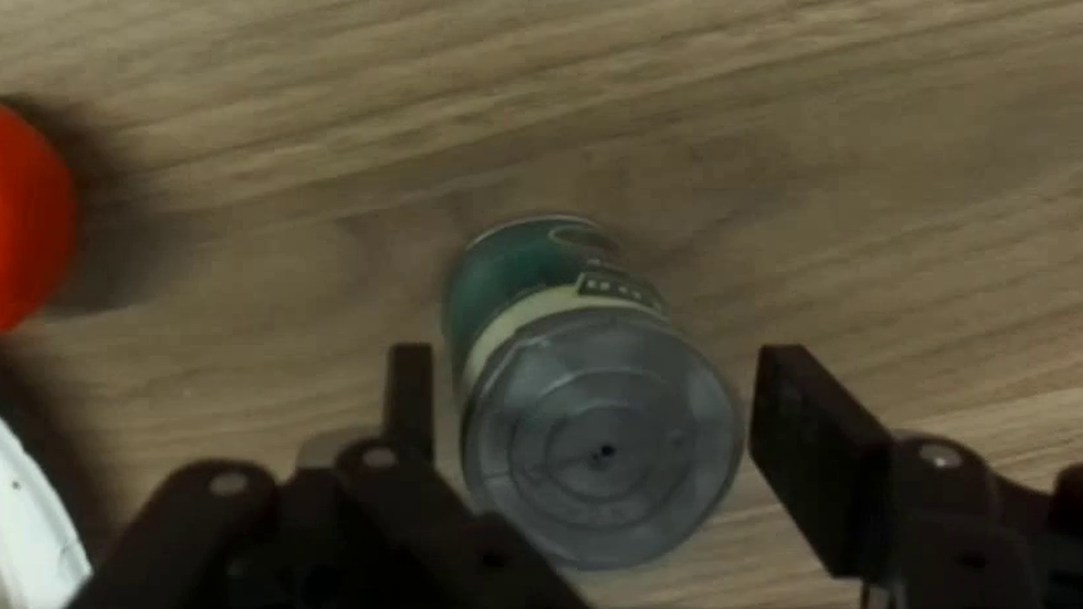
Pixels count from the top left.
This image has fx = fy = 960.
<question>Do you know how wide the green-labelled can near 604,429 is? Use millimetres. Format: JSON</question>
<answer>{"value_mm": 40}</answer>
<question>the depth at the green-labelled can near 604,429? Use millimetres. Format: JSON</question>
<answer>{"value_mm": 149}</answer>
